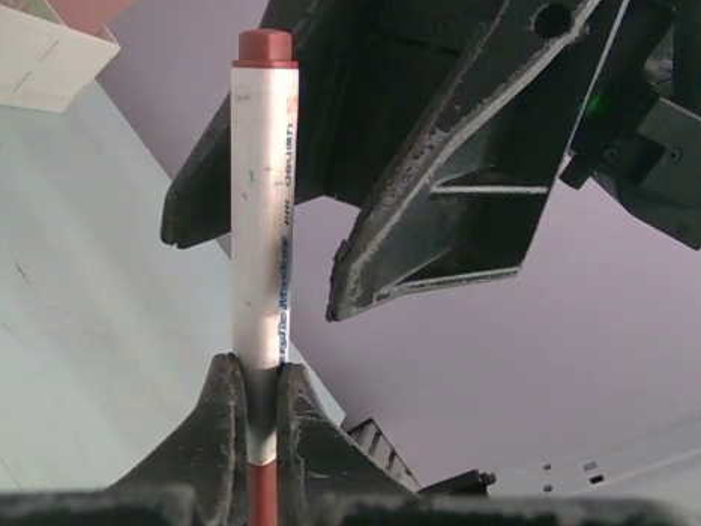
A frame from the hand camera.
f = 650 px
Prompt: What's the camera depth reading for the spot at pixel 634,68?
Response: 256 mm

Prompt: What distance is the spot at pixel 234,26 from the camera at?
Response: 729 mm

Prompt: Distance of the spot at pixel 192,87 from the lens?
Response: 748 mm

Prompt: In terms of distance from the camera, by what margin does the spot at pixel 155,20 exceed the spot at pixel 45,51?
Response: 243 mm

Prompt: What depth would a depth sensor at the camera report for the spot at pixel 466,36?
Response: 182 mm

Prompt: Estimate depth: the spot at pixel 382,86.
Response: 193 mm

